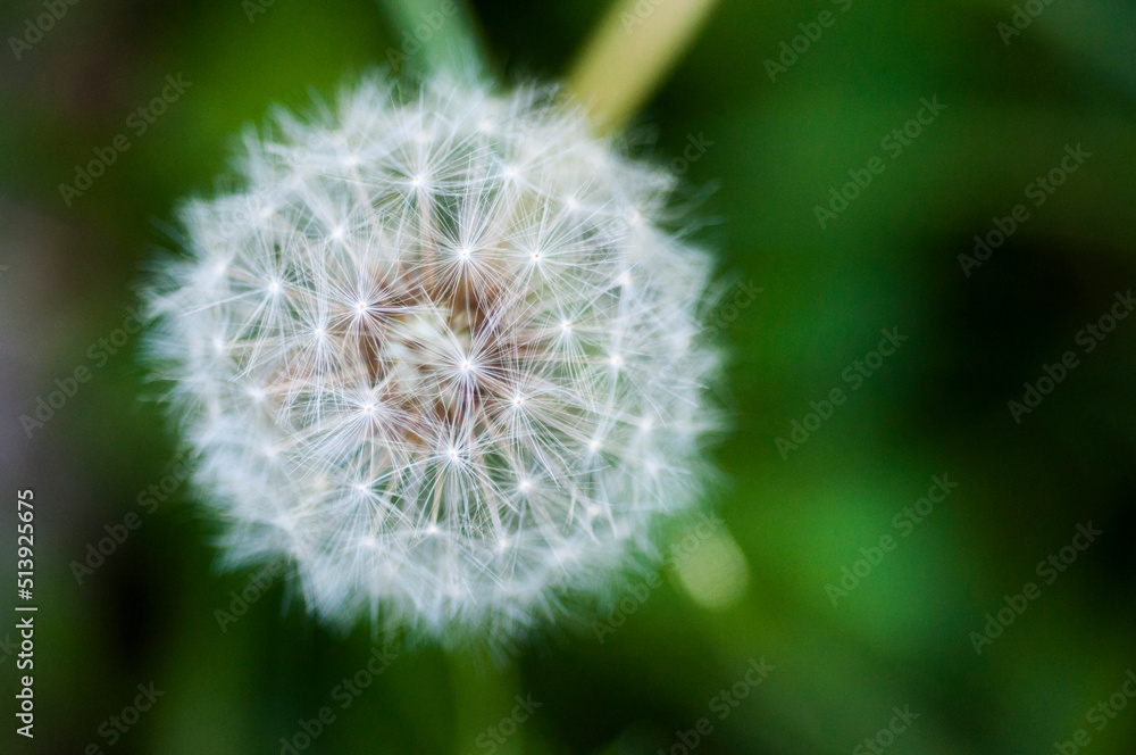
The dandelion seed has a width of 43 millimetres.
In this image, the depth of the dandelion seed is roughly 56 millimetres.
